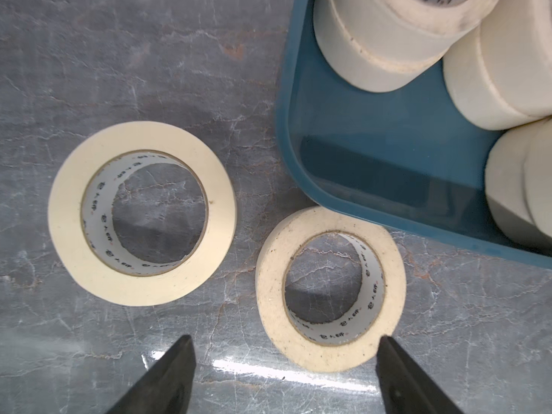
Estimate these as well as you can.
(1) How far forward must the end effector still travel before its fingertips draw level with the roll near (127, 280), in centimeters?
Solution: 6.4 cm.
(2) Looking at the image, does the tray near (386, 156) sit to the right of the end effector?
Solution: Yes.
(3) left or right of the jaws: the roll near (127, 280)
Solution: Left.
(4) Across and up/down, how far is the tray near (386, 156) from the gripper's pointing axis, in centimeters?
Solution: Right by 9.5 cm; up by 2.1 cm.
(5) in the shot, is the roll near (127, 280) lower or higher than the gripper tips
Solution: Higher.
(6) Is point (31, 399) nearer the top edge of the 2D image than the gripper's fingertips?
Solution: No.
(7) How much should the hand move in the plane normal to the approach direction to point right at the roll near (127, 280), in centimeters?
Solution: Left by 10.2 cm; down by 2.7 cm.
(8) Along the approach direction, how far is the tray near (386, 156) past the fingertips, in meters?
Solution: 0.165 m.
